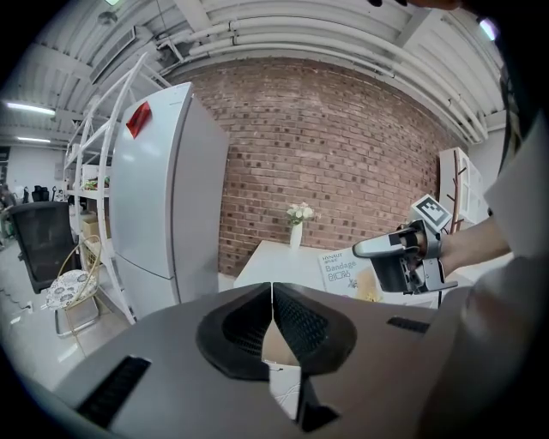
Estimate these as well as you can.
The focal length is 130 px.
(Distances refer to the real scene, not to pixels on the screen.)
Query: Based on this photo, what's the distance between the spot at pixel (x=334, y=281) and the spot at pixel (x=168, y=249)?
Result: 61.4 centimetres
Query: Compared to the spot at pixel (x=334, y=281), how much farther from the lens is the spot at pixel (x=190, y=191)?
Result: 39.3 centimetres
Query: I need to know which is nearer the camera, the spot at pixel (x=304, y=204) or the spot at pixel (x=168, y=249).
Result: the spot at pixel (x=168, y=249)
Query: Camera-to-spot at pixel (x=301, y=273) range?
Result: 62.4 centimetres
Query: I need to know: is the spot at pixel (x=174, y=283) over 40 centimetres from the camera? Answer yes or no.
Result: yes
